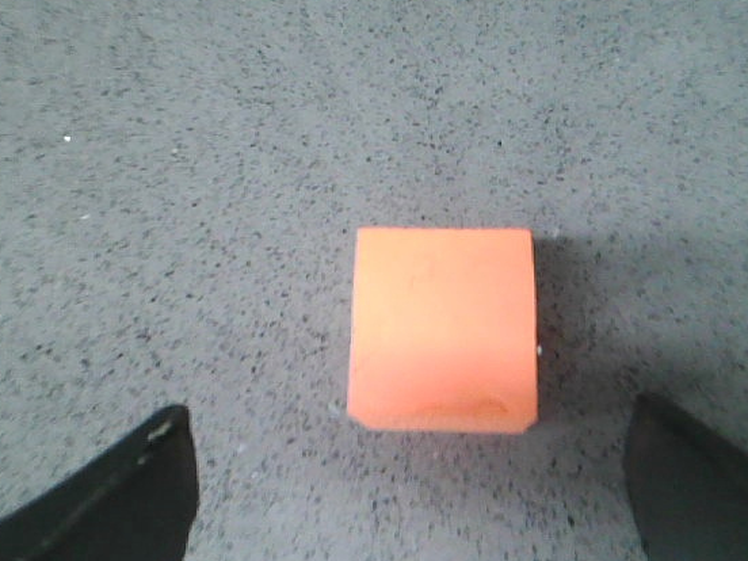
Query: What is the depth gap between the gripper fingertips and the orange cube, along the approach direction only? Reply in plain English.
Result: 0.105 metres more.
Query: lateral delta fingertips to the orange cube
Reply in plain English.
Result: It's 0.008 metres to the right.
